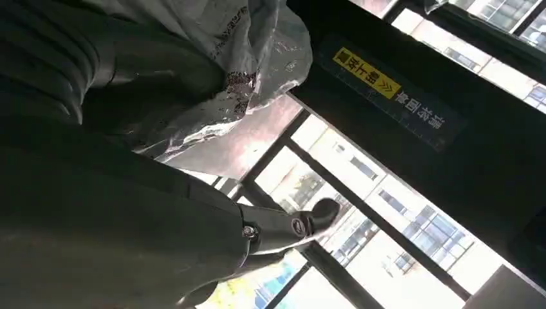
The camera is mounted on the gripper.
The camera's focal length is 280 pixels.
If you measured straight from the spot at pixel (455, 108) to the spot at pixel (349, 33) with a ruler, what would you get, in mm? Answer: 160
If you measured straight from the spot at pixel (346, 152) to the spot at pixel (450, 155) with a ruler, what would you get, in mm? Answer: 2486
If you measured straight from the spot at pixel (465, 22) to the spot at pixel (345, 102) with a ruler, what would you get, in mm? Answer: 2982
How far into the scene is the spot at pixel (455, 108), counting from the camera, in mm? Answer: 315
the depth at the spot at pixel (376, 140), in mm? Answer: 336
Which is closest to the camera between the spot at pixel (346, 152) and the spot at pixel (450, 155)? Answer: spot at pixel (450, 155)
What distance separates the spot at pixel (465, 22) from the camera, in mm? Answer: 2533
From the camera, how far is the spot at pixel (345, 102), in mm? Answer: 353
